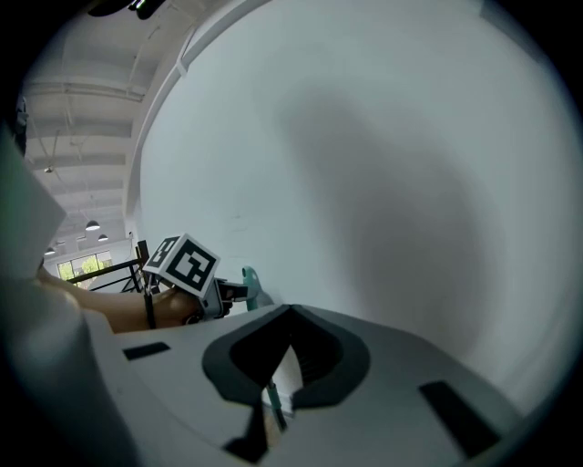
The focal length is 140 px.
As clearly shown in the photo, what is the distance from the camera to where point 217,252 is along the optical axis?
0.340 m

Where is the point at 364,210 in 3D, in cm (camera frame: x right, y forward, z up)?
(10.1, 17.7, 3.2)

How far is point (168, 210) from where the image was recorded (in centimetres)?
47.9

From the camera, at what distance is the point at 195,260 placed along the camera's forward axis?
156mm

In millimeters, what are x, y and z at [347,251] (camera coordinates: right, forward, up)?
(82, 196, -27)

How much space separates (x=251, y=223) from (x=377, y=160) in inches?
9.50

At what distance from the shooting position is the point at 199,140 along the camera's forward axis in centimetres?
32.3

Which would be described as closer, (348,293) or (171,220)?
(348,293)

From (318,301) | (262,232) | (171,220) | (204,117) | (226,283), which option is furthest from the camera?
(171,220)

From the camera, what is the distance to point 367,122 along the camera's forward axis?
0.154m

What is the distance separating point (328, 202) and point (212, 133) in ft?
1.189

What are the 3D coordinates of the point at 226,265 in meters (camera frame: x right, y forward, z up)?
(-0.169, 0.329, -0.085)

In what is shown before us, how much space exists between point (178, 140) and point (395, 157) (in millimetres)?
685

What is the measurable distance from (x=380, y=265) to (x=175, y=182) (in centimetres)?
67.1

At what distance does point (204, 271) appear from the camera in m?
0.160

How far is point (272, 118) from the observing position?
0.716ft

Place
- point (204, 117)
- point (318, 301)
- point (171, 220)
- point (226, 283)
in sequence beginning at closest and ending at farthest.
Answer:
point (226, 283) → point (318, 301) → point (204, 117) → point (171, 220)

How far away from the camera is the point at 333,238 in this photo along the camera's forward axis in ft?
0.666

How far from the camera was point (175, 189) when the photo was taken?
423 millimetres

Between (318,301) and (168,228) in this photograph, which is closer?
(318,301)

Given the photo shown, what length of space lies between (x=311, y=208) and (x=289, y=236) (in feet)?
0.203

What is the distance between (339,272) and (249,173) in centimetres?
24.8

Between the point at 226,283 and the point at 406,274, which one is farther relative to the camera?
the point at 226,283
